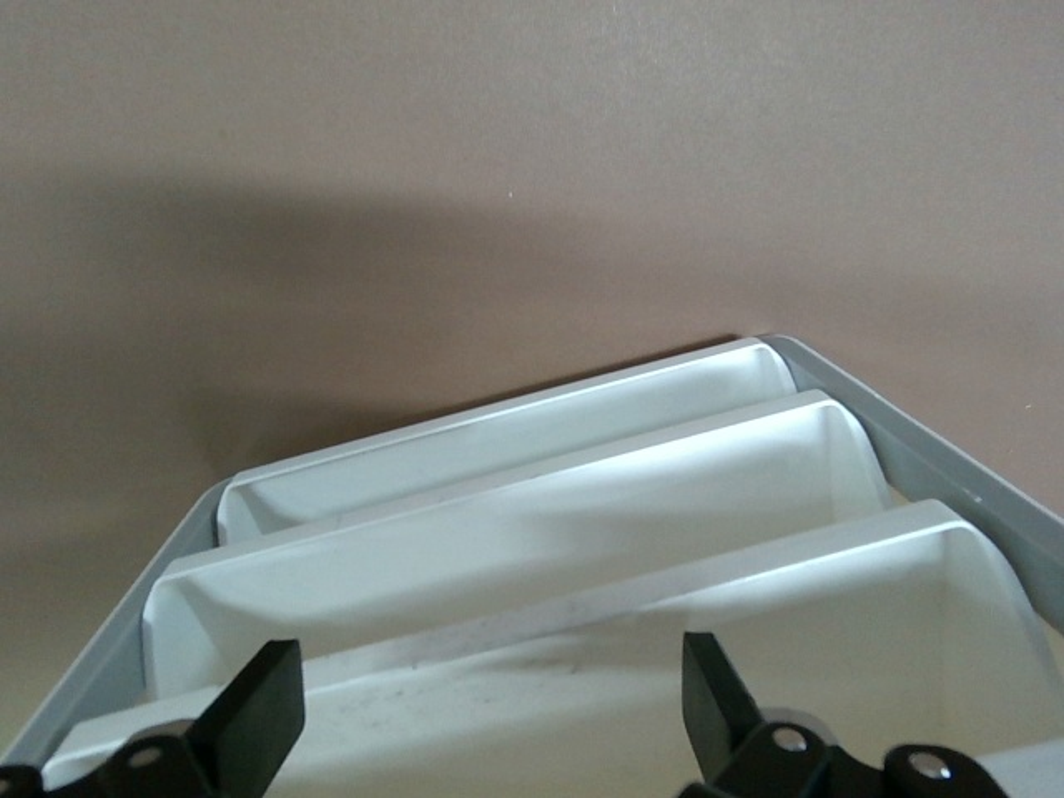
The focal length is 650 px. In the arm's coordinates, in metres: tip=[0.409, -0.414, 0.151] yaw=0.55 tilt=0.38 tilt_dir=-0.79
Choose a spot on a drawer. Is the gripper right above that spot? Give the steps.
Drawer: at (549, 650)
Where the gripper would land: (496, 639)
Offset right in the image ≈ 0.015 m
Offset up in the image ≈ -0.003 m
Image right, in the arm's axes = (cos(yaw), sin(yaw)) = (cos(0.55), sin(0.55)) = (0.853, 0.523)
Image up, in the arm's axes = (-sin(yaw), cos(yaw)) = (-0.523, 0.853)
Move = offset right × image right + offset up × image up = 0.015 × (0.853, 0.523) + (-0.003) × (-0.523, 0.853) = (0.014, 0.005) m
Target = tip + move = (0.409, -0.414) + (0.014, 0.005) = (0.423, -0.409) m
Distance to move = √(0.014² + 0.005²) = 0.015 m
Lined up (within 0.02 m)? 0.015 < 0.02, so yes
